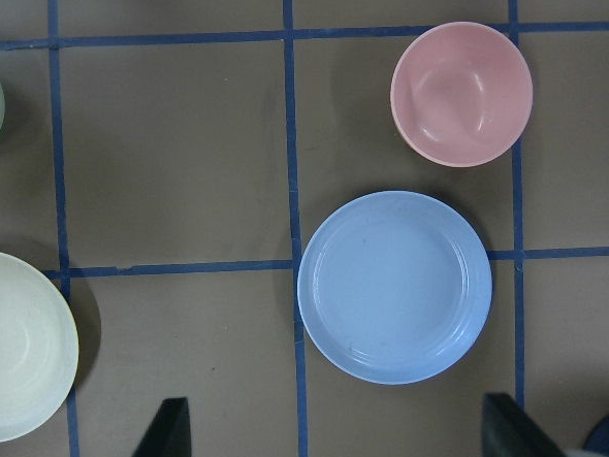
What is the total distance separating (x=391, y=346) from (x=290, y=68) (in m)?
0.316

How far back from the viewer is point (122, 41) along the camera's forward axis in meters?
0.498

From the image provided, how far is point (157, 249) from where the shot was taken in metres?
0.507

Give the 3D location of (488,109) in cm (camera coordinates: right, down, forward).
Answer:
(19.1, -12.3, 49.7)

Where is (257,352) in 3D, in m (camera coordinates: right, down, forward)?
(-0.051, 0.134, 0.515)

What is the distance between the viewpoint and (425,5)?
19.98 inches

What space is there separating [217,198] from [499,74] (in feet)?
1.036

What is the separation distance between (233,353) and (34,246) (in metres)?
0.240

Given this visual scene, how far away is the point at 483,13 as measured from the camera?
1.672 feet

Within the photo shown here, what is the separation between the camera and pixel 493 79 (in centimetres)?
48.8

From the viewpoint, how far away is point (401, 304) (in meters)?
0.515

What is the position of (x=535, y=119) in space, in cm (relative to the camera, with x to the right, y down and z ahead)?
(24.8, -11.8, 51.5)

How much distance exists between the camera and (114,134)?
501mm

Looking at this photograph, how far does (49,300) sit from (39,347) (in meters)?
0.055

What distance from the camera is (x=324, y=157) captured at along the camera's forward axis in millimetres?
510

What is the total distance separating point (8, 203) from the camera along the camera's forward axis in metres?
0.499

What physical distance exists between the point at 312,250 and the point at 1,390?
0.361 meters

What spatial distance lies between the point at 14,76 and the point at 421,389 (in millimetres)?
546
